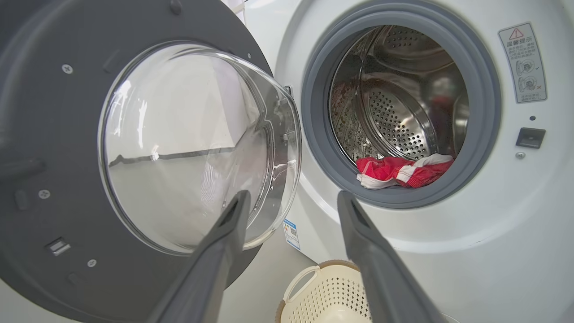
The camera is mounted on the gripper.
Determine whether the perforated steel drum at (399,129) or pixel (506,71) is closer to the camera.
pixel (506,71)
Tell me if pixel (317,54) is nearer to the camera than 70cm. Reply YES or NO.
YES
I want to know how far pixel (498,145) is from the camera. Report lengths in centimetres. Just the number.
25.7
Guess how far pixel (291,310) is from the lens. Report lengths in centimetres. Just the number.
44.2
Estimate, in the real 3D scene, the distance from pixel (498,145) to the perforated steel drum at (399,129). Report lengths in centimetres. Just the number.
46.0
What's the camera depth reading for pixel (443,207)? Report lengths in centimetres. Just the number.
33.6
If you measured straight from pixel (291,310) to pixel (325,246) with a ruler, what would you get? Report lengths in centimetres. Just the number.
18.5
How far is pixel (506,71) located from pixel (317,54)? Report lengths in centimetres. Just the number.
27.1
